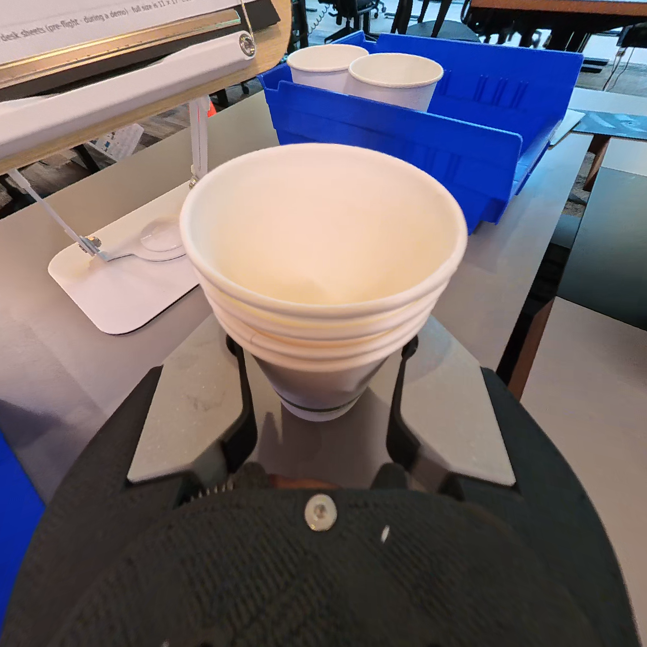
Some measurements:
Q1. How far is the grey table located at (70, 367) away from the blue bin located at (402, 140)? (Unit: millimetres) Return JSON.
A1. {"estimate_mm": 357}

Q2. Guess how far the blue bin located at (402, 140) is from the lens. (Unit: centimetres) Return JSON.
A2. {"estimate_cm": 25.6}

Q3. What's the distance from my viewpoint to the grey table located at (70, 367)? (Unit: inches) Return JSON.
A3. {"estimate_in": 9.0}

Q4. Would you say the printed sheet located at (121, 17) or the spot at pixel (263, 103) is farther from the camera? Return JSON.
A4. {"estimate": "spot at pixel (263, 103)"}

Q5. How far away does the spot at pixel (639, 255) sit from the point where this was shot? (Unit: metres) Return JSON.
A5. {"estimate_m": 0.264}

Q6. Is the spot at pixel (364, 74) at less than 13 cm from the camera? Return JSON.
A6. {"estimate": false}

